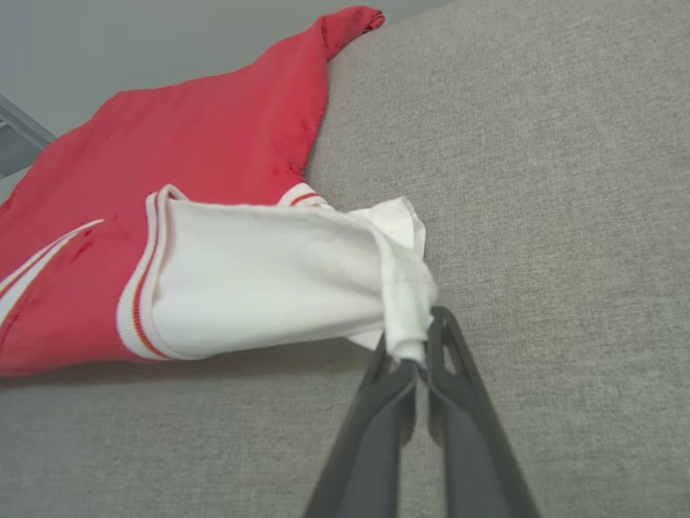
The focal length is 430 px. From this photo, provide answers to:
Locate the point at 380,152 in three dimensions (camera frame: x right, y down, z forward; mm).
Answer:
(18, -54, 217)

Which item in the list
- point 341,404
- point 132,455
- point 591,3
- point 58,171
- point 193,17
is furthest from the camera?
point 193,17

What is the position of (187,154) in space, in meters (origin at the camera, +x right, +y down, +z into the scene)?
(-0.094, -0.063, 0.277)

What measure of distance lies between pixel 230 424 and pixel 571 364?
12.8 centimetres

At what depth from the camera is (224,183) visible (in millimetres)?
237

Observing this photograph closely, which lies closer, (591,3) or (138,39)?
(591,3)

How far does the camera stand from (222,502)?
156mm

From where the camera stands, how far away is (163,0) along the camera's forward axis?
54.3 centimetres

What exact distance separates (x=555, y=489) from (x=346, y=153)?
0.178 metres

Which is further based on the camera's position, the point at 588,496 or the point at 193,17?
the point at 193,17

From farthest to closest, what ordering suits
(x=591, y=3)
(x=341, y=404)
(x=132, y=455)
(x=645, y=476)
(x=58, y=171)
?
1. (x=58, y=171)
2. (x=591, y=3)
3. (x=132, y=455)
4. (x=341, y=404)
5. (x=645, y=476)

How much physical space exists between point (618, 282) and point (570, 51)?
0.131m

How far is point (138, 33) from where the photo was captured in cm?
58.9

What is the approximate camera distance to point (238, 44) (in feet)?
1.884

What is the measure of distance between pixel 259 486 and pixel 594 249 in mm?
145

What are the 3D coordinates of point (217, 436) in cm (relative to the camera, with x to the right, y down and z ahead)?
(-4.9, 6.9, 17.1)

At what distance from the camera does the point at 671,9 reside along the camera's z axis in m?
0.186

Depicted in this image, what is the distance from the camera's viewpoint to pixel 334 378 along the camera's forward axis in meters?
0.159

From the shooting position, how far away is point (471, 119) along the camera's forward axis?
0.201 metres

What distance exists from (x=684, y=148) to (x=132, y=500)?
0.831 ft

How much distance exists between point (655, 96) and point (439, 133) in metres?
0.093

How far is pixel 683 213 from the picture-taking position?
0.429 ft

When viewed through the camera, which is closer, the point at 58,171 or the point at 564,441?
the point at 564,441
